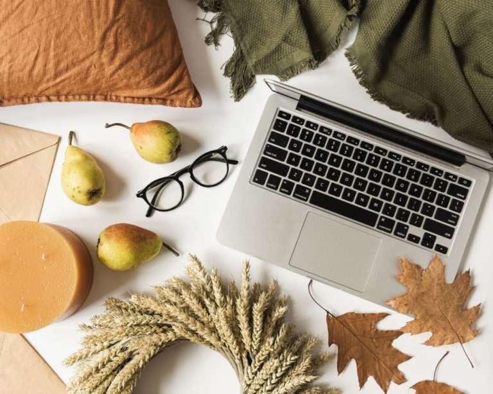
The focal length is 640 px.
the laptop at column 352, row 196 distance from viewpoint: 33 in
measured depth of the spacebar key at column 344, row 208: 33 in
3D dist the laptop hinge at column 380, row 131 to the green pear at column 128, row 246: 14 in
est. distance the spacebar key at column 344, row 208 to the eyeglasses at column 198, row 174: 8 in
